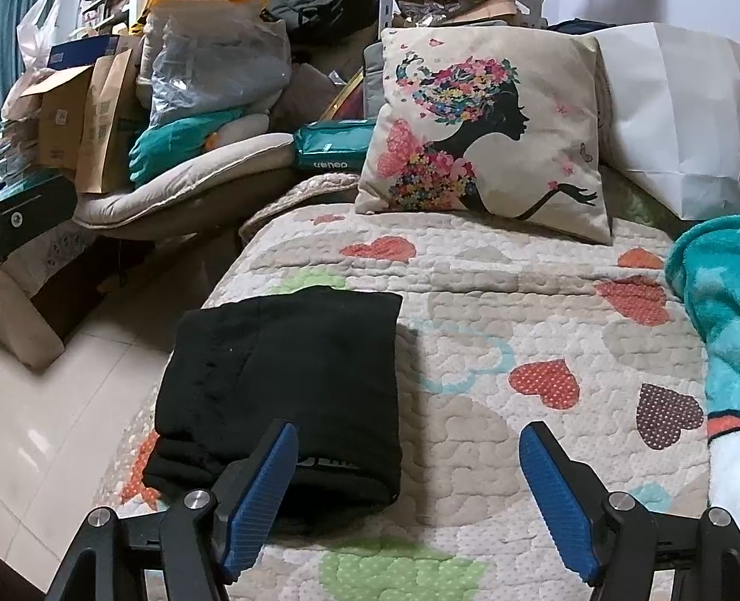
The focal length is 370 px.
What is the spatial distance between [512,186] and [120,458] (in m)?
0.54

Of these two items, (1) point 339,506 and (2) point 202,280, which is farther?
(2) point 202,280

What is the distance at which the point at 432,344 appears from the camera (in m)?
0.33

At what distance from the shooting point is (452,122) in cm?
46.1

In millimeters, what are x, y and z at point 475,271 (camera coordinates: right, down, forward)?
(112, -31, 385)

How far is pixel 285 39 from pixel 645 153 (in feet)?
2.74

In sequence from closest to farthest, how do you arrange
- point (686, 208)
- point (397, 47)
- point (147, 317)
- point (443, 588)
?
point (443, 588)
point (686, 208)
point (397, 47)
point (147, 317)

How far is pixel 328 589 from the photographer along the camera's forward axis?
0.16 m

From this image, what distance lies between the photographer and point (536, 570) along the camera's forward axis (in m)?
0.16

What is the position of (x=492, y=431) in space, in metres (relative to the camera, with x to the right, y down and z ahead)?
(0.090, 0.097, 0.251)

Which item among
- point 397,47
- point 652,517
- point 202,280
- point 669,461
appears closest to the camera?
point 652,517

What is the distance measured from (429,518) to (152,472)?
18.7 centimetres

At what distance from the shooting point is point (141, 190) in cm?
59.5

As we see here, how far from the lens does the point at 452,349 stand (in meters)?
0.32

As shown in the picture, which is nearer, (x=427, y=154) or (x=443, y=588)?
(x=443, y=588)

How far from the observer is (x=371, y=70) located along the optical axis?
0.78 meters

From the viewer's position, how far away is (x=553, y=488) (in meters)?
0.08

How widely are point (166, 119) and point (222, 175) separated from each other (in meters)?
0.21

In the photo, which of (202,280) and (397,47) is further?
(202,280)

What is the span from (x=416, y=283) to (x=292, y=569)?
0.979ft

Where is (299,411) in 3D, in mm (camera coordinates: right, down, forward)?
(-40, 61, 198)

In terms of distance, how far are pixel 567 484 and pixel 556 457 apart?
1.2 cm

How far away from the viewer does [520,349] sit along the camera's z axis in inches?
12.43
